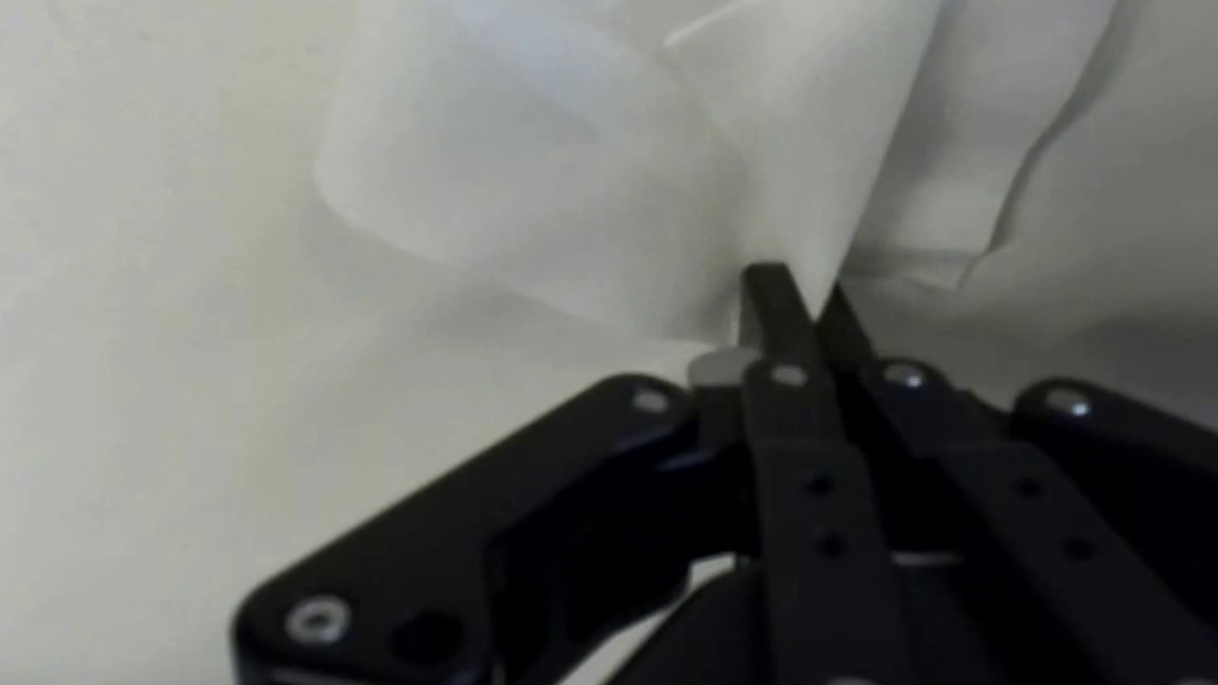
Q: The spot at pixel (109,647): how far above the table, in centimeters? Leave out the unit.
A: 0
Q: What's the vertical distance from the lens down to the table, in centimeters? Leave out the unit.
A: 15
